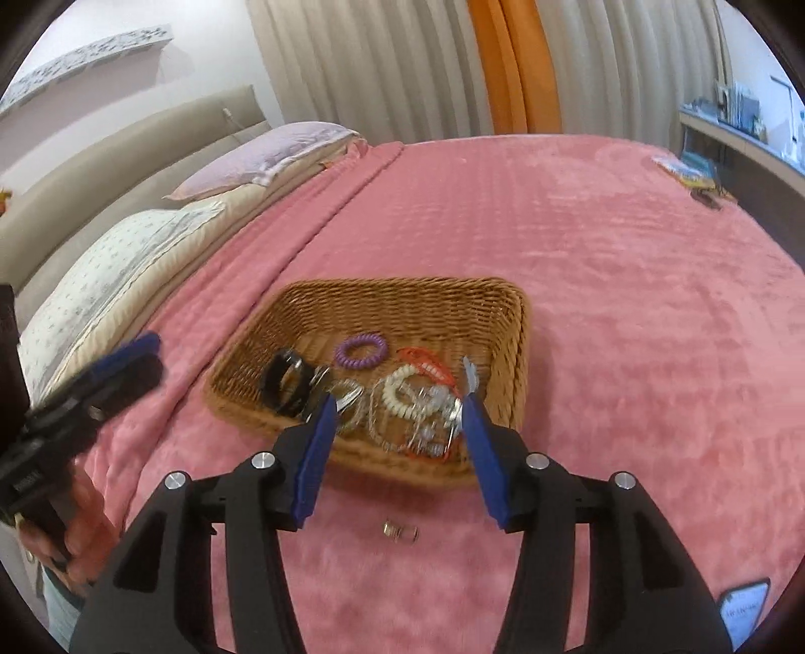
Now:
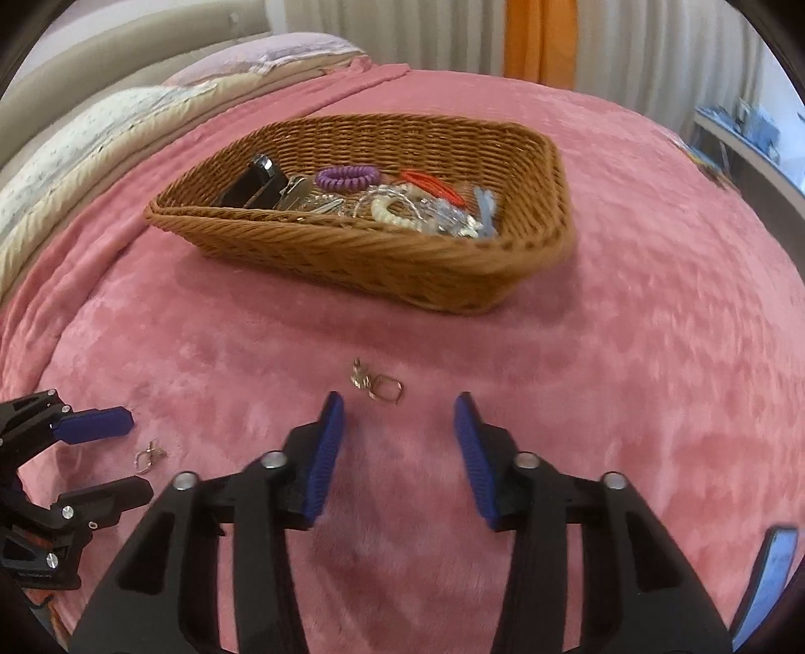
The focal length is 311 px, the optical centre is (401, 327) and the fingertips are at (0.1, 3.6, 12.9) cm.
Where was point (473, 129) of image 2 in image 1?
[458, 291]
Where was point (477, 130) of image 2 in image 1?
[463, 291]
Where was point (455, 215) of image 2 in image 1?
[445, 400]
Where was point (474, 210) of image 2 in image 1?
[464, 376]
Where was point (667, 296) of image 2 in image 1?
[634, 419]
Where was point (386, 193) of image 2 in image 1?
[393, 384]
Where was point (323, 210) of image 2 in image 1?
[347, 401]
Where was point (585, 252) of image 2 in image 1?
[562, 397]
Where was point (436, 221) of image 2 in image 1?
[431, 406]
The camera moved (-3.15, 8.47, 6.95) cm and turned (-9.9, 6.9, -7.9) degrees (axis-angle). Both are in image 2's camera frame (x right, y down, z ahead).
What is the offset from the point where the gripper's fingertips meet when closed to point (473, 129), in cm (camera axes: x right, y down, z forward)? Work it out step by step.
Same point in image 1: (458, 291)
Lens distortion: too large to triangulate
Depth ≈ 21.1 cm
Right of the camera ≈ 5.8 cm
Down from the camera ≈ -16.2 cm
From the fingertips = (right, down, depth) − fingertips = (5.8, -16.2, 21.1) − (0.1, 3.6, 12.9) = (5.7, -19.8, 8.2) cm
Between the fingers? no
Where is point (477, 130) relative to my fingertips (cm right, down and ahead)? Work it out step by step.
Same point in image 1: (463, 291)
Lens distortion: too large to triangulate
Depth ≈ 21.0 cm
Right of the camera ≈ 6.2 cm
Down from the camera ≈ -16.0 cm
From the fingertips = (right, down, depth) − fingertips = (6.2, -16.0, 21.0) − (0.1, 3.6, 12.9) = (6.1, -19.6, 8.1) cm
Between the fingers? no
